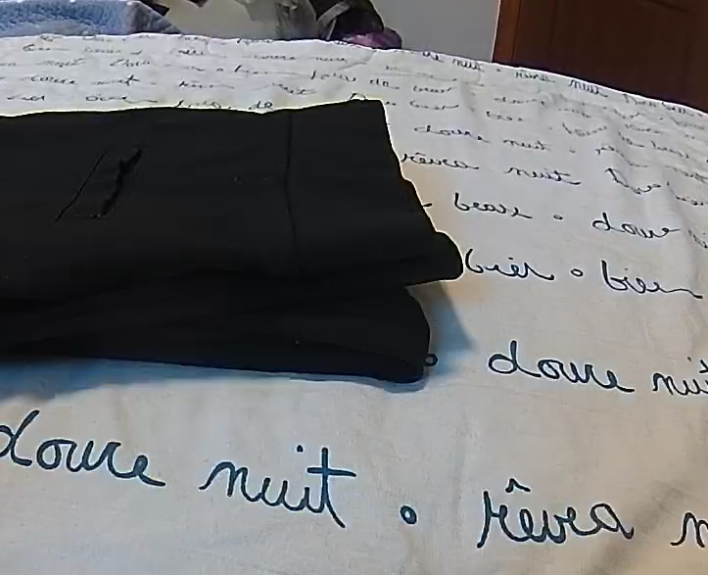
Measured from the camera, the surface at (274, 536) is 15 centimetres away.
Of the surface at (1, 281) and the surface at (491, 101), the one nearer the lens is the surface at (1, 281).
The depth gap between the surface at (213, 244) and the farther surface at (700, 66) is 223 centimetres.
